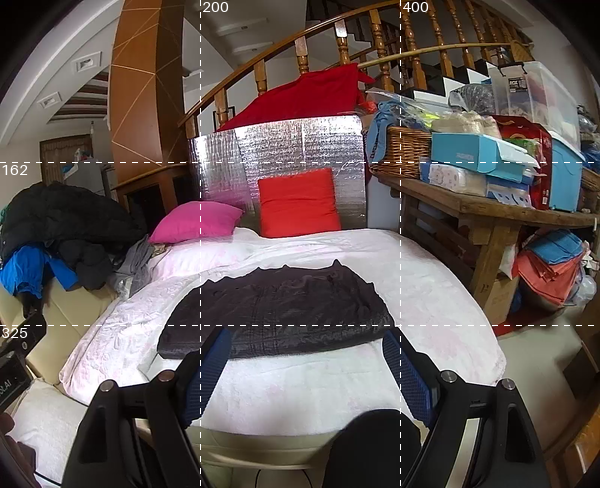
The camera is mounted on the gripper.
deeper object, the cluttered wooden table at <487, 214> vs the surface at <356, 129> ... The surface at <356, 129>
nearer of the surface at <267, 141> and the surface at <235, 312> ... The surface at <235, 312>
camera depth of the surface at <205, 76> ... 122.5 inches
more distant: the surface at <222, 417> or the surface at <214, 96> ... The surface at <214, 96>
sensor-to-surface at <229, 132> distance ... 43.6 inches
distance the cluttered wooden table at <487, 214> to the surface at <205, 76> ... 197.9 inches
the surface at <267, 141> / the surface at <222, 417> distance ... 49.4 inches
